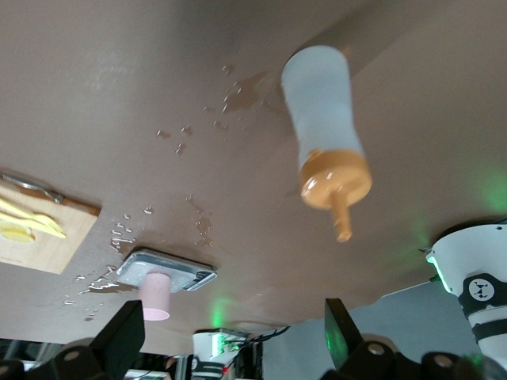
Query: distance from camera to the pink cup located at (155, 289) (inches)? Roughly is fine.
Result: It's roughly 25 inches from the lens.
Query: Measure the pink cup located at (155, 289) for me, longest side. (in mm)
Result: Roughly 95 millimetres at its longest.
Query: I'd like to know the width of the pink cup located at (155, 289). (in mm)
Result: I'd put it at 61 millimetres.
